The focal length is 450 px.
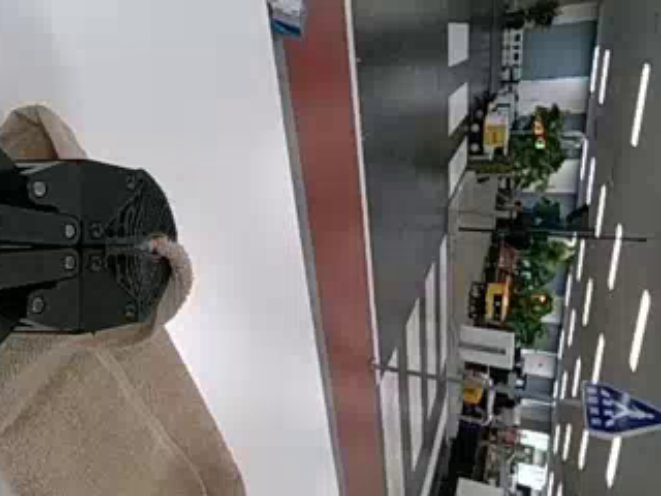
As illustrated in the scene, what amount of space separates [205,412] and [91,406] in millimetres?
111

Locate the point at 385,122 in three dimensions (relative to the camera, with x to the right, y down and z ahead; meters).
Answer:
(0.445, -1.020, 3.651)

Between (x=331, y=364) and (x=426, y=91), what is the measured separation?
133.08 inches

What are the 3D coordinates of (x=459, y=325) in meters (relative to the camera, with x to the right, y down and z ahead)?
(2.344, 1.411, 8.171)

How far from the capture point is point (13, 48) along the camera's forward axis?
0.252 meters

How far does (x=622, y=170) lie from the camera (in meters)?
8.310

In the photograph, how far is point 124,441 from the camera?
1.109 ft

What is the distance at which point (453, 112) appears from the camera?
6.728m

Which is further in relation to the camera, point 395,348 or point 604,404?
point 395,348

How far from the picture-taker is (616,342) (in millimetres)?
7695

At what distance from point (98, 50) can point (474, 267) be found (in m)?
9.762

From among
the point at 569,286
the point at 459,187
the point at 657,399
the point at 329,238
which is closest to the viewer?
the point at 329,238

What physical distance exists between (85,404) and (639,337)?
753.9cm

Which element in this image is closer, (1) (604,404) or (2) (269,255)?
(2) (269,255)

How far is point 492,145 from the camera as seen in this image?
838.9cm

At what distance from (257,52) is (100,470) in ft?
1.350

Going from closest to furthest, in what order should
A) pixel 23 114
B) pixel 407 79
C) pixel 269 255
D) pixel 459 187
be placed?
pixel 23 114 < pixel 269 255 < pixel 407 79 < pixel 459 187

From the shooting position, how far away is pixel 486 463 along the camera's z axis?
9374 mm

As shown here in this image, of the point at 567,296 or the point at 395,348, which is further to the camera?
the point at 567,296

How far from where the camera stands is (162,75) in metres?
0.357

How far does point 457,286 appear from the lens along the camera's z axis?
7745 mm

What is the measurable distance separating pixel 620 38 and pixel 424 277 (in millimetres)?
7926

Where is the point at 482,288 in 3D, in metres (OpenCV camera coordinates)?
(3.308, 0.880, 9.802)
